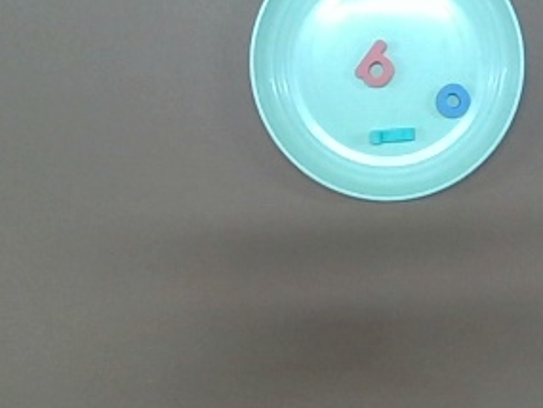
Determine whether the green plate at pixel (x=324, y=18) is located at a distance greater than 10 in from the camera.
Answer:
Yep.
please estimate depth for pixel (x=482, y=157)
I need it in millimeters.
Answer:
520 mm.
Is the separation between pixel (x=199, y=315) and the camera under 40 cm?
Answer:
Nope.
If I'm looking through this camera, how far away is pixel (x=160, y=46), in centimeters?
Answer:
56.9 cm.
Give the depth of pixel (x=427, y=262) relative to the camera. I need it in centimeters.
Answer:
56.8 cm.
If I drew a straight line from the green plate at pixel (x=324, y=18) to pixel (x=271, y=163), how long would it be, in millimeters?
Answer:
117 mm.
